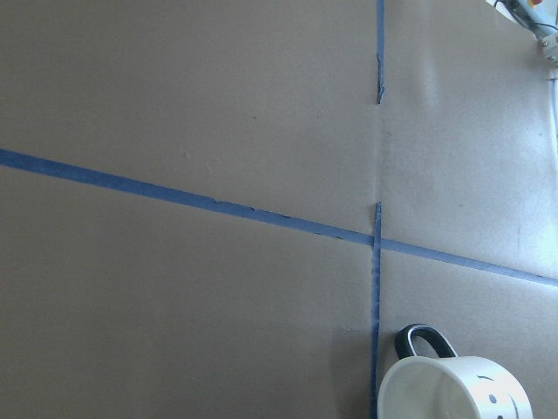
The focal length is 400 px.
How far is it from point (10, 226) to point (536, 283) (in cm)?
64.4

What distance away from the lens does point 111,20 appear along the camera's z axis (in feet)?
0.93

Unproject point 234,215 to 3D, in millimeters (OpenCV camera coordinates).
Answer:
(-35, 3, 314)

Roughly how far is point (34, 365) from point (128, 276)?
0.226ft

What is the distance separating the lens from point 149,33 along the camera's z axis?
29.9cm

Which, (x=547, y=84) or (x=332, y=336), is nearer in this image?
(x=332, y=336)

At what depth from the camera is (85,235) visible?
249 millimetres

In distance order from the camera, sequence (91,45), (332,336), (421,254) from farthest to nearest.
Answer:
(421,254) > (332,336) > (91,45)

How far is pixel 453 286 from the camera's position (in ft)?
1.54

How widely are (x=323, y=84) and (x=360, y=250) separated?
0.549 feet

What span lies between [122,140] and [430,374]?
0.30 meters

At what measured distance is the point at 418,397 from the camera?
0.35m

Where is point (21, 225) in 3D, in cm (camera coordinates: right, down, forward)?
(-14.7, 0.8, 23.0)

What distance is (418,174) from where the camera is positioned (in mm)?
468

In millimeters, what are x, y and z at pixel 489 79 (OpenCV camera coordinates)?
(322, -201, 618)

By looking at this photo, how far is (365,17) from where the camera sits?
0.46 m

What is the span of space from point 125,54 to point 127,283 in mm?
159

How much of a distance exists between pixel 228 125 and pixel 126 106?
0.262ft

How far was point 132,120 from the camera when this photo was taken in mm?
279

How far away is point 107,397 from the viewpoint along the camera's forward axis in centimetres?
24.1

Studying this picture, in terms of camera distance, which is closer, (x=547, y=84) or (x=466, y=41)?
(x=466, y=41)

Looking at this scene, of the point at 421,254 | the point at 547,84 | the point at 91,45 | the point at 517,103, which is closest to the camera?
the point at 91,45

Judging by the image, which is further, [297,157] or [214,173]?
[297,157]
